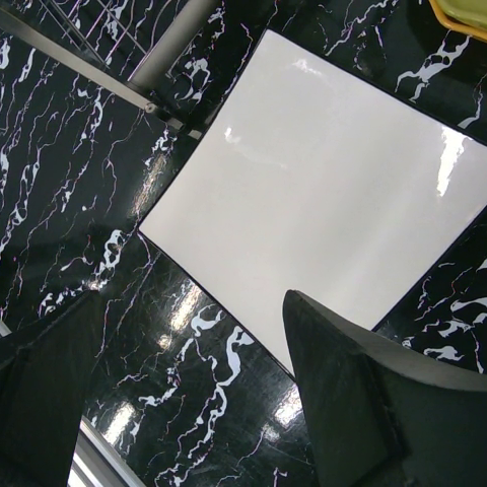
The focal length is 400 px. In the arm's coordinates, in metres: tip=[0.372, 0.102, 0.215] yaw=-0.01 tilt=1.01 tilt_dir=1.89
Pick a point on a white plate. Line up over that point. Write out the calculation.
White plate: pixel (321, 188)
Where the gripper would land: (307, 283)
Error right in the image: about 0.018 m
Error up in the image: about 0.074 m
Image right, in the arm's axes = (cos(yaw), sin(yaw)) = (cos(-0.01), sin(-0.01)) = (1.000, -0.010)
Image up, in the arm's axes = (-sin(yaw), cos(yaw)) = (0.010, 1.000)
Move = error right * image right + error up * image up = 0.018 * (1.000, -0.010) + 0.074 * (0.010, 1.000) = (0.019, 0.074) m
Target = tip + move = (0.372, 0.102) + (0.019, 0.074) = (0.391, 0.176) m
Length of the move = sqrt(0.019^2 + 0.074^2) = 0.076 m
Lined up to begin with (within 0.02 m)? 0.076 >= 0.02, so no
